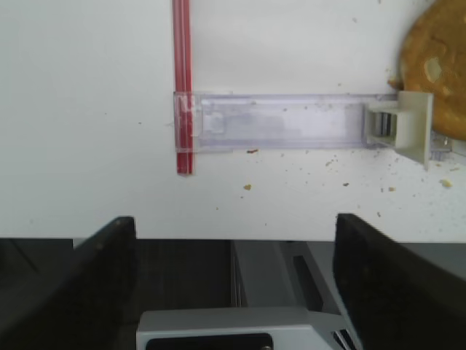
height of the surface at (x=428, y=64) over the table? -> 21 millimetres
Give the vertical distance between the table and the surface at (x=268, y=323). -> 22 millimetres
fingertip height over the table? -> 120 millimetres
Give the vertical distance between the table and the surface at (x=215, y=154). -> 0 millimetres
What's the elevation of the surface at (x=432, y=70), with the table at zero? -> 23 millimetres
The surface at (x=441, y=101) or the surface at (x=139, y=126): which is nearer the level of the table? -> The surface at (x=139, y=126)
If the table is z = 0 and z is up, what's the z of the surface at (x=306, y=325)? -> 24 millimetres
